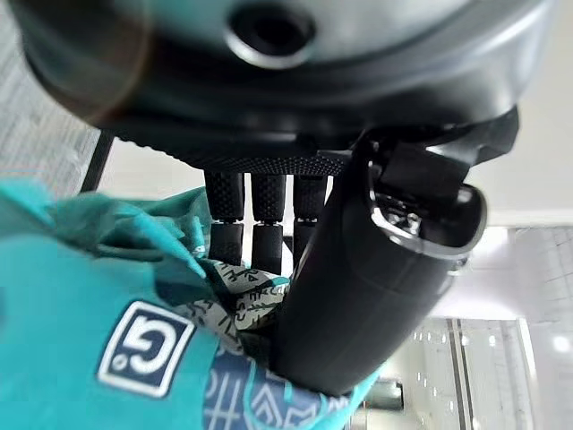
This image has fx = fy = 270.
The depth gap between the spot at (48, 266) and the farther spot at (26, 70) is 56 cm.
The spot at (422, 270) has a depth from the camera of 6 cm.
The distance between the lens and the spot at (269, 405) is 8 cm.
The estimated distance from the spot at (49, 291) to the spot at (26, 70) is 90 cm.
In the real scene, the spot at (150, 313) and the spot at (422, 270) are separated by 8 cm, point to point.
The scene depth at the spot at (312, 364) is 8 cm.
